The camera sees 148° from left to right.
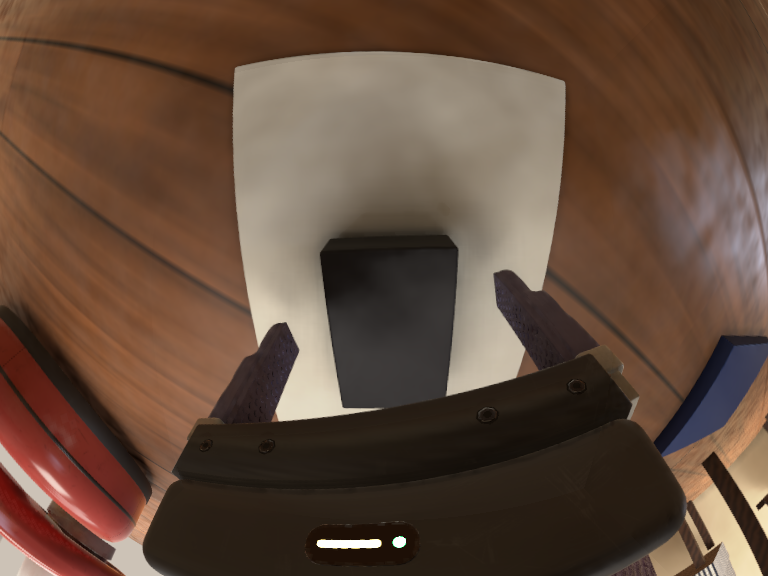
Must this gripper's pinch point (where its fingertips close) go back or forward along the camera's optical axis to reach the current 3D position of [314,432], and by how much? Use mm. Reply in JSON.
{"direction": "back", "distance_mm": 91}

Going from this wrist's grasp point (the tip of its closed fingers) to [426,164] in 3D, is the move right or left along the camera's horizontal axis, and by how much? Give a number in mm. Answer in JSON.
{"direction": "right", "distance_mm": 20}

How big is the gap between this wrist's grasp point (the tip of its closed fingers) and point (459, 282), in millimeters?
55

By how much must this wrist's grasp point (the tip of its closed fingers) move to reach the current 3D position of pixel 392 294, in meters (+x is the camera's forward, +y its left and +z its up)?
(0.001, -0.001, 0.011)

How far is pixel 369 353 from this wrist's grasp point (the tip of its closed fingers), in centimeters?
3.1

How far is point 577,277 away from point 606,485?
0.615 feet

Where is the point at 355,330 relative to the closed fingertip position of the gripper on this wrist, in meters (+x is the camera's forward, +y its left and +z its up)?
(0.010, 0.019, -0.010)

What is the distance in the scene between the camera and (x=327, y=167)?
0.15m

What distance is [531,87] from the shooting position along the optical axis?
13.0cm

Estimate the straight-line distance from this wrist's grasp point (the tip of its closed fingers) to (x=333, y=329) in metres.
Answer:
0.03

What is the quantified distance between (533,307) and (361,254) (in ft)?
0.27

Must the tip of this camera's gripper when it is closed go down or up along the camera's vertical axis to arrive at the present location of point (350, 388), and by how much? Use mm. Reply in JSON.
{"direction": "down", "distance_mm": 50}

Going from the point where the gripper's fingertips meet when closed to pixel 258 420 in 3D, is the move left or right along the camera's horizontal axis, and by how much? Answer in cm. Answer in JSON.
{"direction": "left", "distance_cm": 5.4}

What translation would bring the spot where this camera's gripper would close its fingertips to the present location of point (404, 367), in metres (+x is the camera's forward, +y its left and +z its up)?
(0.020, -0.009, -0.034)

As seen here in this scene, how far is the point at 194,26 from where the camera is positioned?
11.1 centimetres

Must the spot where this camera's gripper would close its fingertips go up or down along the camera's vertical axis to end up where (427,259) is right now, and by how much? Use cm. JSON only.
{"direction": "up", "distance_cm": 2.8}

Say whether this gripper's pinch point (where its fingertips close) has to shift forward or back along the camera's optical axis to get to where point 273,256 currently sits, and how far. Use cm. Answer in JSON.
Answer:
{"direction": "forward", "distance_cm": 2.2}

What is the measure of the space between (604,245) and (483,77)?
141mm

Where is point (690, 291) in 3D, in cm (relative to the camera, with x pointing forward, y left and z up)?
(18.4, -31.0, -0.4)

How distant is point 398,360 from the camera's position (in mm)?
170
